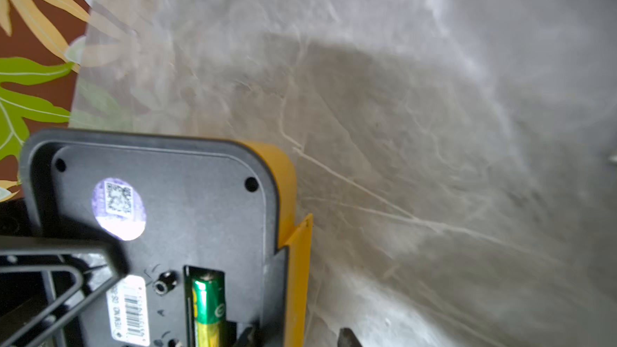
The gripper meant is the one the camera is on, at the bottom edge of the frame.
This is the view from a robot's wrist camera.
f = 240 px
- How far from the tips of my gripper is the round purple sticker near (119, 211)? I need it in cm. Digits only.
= 8.4
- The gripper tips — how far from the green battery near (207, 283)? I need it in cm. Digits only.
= 4.2
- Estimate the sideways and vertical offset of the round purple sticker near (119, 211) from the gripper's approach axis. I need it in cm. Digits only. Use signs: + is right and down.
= [-6.8, -4.6]
